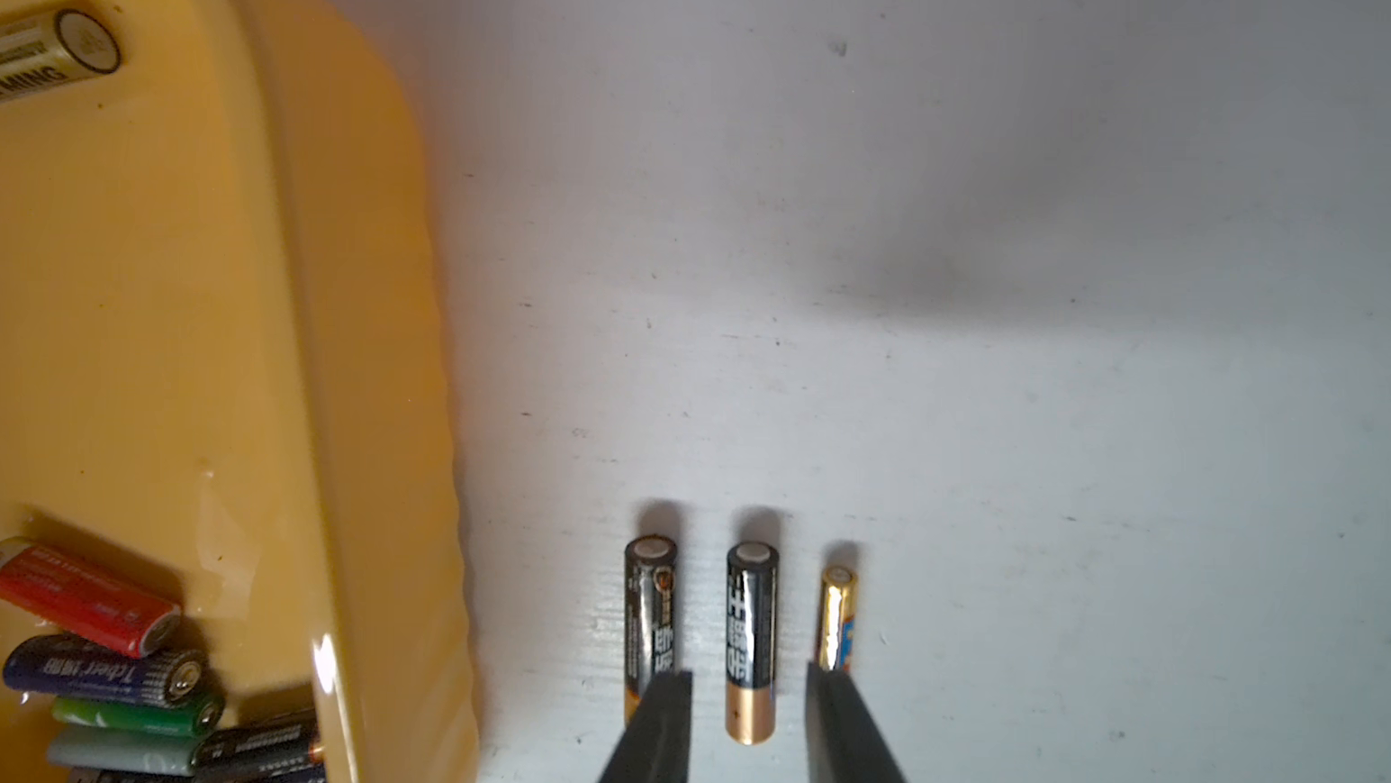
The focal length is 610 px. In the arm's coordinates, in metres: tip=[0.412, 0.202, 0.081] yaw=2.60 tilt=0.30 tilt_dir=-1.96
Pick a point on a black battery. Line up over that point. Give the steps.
Black battery: pixel (653, 553)
Spot straight below the gripper: (752, 518)
Error right in the picture ≈ -0.026 m
Error up in the picture ≈ -0.006 m
Picture right, in the arm's axes = (cos(yaw), sin(yaw)) = (cos(2.60), sin(2.60)) = (-0.857, 0.516)
Picture up, in the arm's axes = (-sin(yaw), cos(yaw)) = (-0.516, -0.857)
Move = error right × picture right + error up × picture up = -0.026 × (-0.857, 0.516) + (-0.006) × (-0.516, -0.857) = (0.025, -0.008) m
Goal = tip + move = (0.412, 0.202) + (0.025, -0.008) = (0.437, 0.194) m
Length of the move = √(0.025² + (-0.008)²) = 0.026 m
Lined up already (within 0.02 m)? 0.026 ≥ 0.02, so no
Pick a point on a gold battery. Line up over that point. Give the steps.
Gold battery: pixel (52, 47)
Spot straight below the gripper: (752, 518)
Error right in the picture ≈ -0.157 m
Error up in the picture ≈ 0.105 m
Picture right, in the arm's axes = (cos(yaw), sin(yaw)) = (cos(2.60), sin(2.60)) = (-0.857, 0.516)
Picture up, in the arm's axes = (-sin(yaw), cos(yaw)) = (-0.516, -0.857)
Move = error right × picture right + error up × picture up = -0.157 × (-0.857, 0.516) + 0.105 × (-0.516, -0.857) = (0.080, -0.171) m
Goal = tip + move = (0.412, 0.202) + (0.080, -0.171) = (0.492, 0.031) m
Length of the move = √(0.080² + (-0.171)²) = 0.189 m
Lined up already (within 0.02 m)? 0.189 ≥ 0.02, so no
